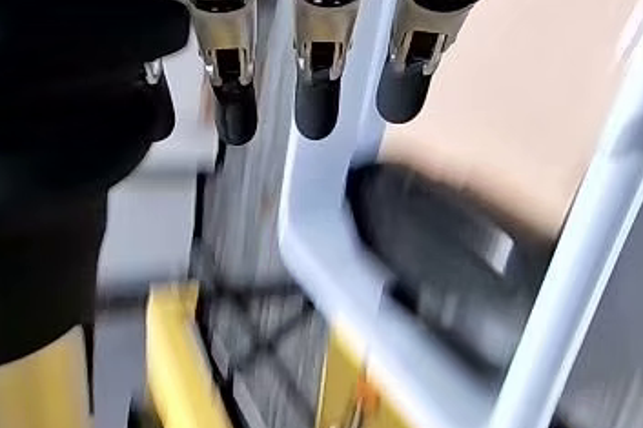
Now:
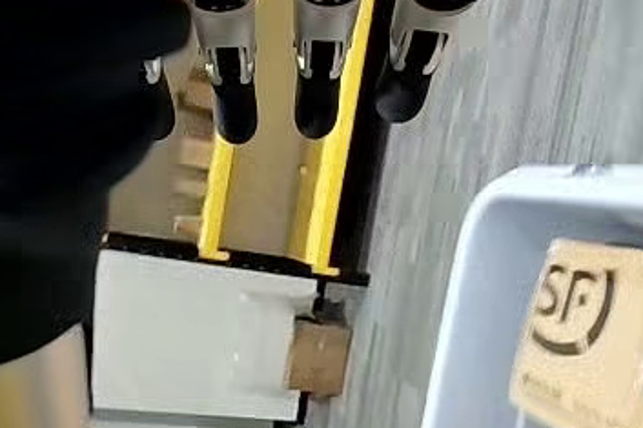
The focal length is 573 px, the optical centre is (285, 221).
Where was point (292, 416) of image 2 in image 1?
[212, 163]
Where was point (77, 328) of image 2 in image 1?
on the gripper
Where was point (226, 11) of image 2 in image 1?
on the gripper
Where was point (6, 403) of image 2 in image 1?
on the gripper
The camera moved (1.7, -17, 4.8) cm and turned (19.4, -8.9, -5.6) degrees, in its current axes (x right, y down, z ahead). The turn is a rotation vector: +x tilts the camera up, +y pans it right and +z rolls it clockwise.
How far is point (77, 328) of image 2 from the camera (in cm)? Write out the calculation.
In image 1: it moves with the camera, so can't triangulate
Depth ≈ 8.4 cm
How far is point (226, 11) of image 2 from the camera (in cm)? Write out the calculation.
In image 1: it moves with the camera, so can't triangulate
Depth ≈ 14.4 cm
